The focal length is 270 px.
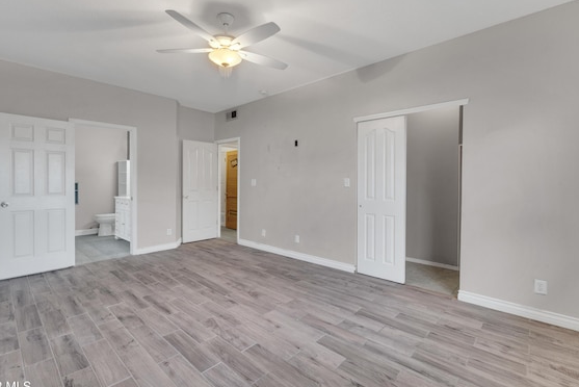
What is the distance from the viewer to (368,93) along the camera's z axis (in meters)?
3.48

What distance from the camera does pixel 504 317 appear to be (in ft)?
8.21

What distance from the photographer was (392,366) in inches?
73.7

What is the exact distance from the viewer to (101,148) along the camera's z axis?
21.2 ft

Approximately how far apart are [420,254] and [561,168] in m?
2.33

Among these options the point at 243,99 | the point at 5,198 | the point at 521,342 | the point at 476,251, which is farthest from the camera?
the point at 243,99

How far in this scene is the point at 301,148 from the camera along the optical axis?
14.0 feet

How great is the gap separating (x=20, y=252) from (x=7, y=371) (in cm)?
237

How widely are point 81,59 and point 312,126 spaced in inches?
123

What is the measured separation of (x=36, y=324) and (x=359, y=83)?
4.26 meters

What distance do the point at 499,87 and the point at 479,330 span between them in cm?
225

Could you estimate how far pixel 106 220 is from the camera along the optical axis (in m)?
5.99

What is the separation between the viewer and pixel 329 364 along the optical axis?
6.18 ft

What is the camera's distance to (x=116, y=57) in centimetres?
323

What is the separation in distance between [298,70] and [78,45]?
8.39 feet

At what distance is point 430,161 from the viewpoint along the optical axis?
4.17 metres

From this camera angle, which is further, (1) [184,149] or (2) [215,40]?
(1) [184,149]

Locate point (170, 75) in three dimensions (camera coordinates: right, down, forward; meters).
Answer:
(-1.69, -1.69, 3.75)

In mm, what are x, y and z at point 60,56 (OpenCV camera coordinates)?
(-2775, -1665, 3202)

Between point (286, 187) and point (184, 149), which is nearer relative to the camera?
point (286, 187)

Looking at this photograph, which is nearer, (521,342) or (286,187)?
(521,342)

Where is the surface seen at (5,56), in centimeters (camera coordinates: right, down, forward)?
(-347, -168, 323)

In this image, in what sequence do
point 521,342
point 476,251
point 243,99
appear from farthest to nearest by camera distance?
point 243,99
point 476,251
point 521,342
